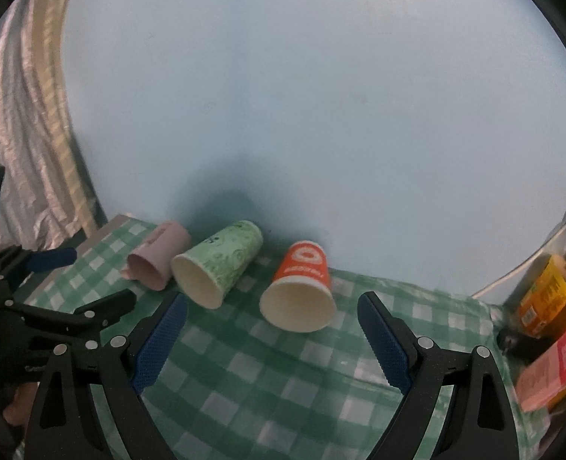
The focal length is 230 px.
<question>Find which of point x=367, y=356 and point x=128, y=232 lies farther from the camera.
(1) point x=367, y=356 (2) point x=128, y=232</question>
<answer>(2) point x=128, y=232</answer>
<question>Find which of point x=204, y=327 and point x=396, y=134 lies farther from the camera.
(1) point x=204, y=327 (2) point x=396, y=134</question>
<answer>(1) point x=204, y=327</answer>
<question>Find which of point x=277, y=128 and point x=241, y=172 lies farther from the camera.
(1) point x=241, y=172 (2) point x=277, y=128</question>
<answer>(1) point x=241, y=172</answer>
<question>What's the camera depth reading for point x=237, y=252?
(1) 15.1 cm (2) 30.4 cm</question>
<answer>(2) 30.4 cm</answer>
<question>For the log: distance between point x=128, y=232 and point x=241, y=172?
(1) 30.7 cm (2) 57.6 cm (3) 8.7 cm (4) 16.4 cm</question>
<answer>(1) 30.7 cm</answer>
